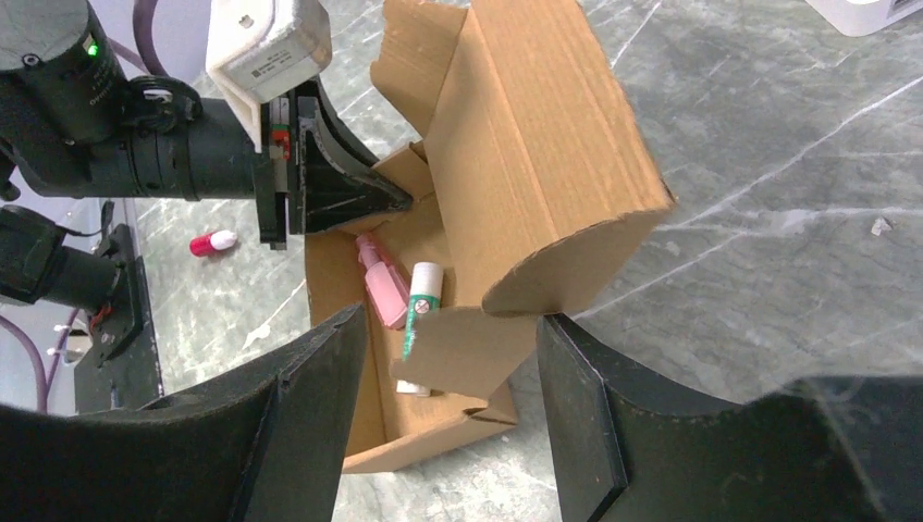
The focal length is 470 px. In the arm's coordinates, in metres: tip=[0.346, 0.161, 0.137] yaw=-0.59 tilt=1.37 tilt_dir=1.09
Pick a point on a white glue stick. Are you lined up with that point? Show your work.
White glue stick: at (428, 271)
Where the gripper would land, going straight down: (471, 328)
Gap right in the picture ~ -0.080 m
Gap up in the picture ~ 0.076 m
Picture right, in the arm's axes = (cos(yaw), sin(yaw)) = (cos(-0.59), sin(-0.59)) = (0.831, -0.556)
Picture up, in the arm's axes = (-sin(yaw), cos(yaw)) = (0.556, 0.831)
Move = gap right * picture right + gap up * picture up = -0.080 * (0.831, -0.556) + 0.076 * (0.556, 0.831) = (-0.024, 0.108) m
Target = tip + move = (0.346, 0.161) + (-0.024, 0.108) = (0.322, 0.269) m
Distance to move = sqrt((-0.024)**2 + 0.108**2) = 0.111 m
Lined up (within 0.02 m)? 0.111 >= 0.02, so no
